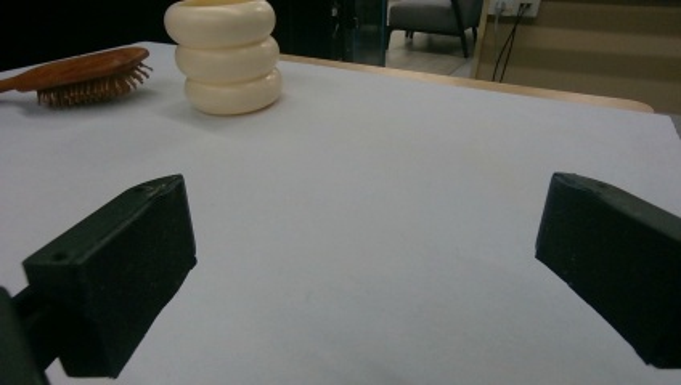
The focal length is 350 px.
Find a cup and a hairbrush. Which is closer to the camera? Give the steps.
Cup: pixel (224, 55), depth: about 32.0 cm
Hairbrush: pixel (85, 76), depth: about 36.0 cm
Depths: 32.0 < 36.0
Closer to the camera: cup
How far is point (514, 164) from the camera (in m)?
0.26
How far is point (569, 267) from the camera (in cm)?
8.0
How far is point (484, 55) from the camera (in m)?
1.45
